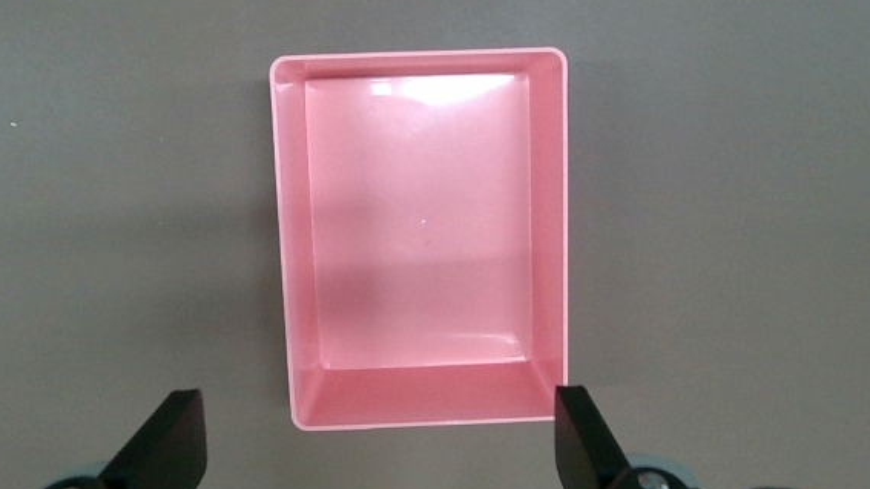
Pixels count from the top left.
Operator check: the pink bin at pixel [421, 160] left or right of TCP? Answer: Right.
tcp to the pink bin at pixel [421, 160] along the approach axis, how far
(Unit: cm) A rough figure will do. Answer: Approximately 43 centimeters.
